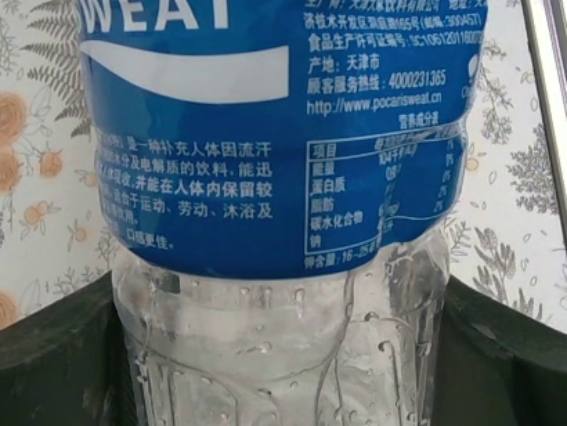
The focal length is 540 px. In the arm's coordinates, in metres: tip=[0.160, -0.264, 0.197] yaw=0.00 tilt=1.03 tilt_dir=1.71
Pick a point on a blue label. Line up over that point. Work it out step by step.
Blue label: pixel (280, 46)
Where the gripper would land: (284, 253)
Error right in the image ≈ 0.021 m
Error up in the image ≈ 0.022 m
Image right, in the arm's axes = (cos(yaw), sin(yaw)) = (cos(0.00), sin(0.00)) = (1.000, 0.000)
Image up, in the arm's axes = (-sin(yaw), cos(yaw)) = (0.000, 1.000)
Move = error right · image right + error up · image up = 0.021 · (1.000, 0.000) + 0.022 · (0.000, 1.000) = (0.021, 0.022) m
Goal = tip + move = (0.160, -0.264) + (0.021, 0.022) = (0.181, -0.242) m
Distance to move = √(0.021² + 0.022²) = 0.030 m
Lined up to begin with (within 0.02 m)? 0.030 ≥ 0.02, so no
